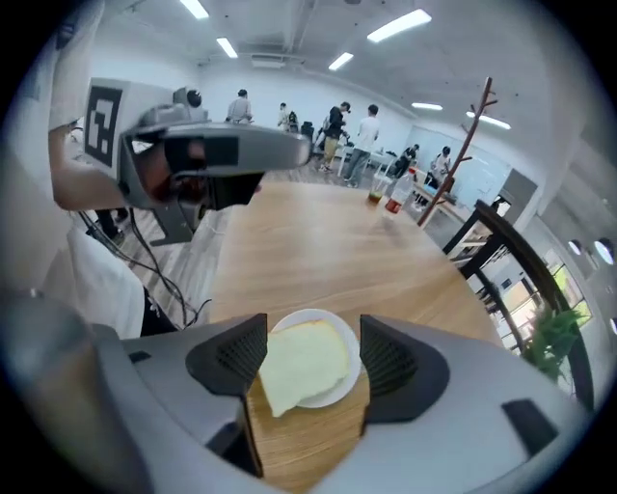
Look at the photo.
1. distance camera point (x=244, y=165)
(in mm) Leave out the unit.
90
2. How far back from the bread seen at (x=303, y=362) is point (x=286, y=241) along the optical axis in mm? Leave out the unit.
192
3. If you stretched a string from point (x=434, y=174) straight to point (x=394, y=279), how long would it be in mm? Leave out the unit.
3835
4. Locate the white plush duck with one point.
white plush duck not visible
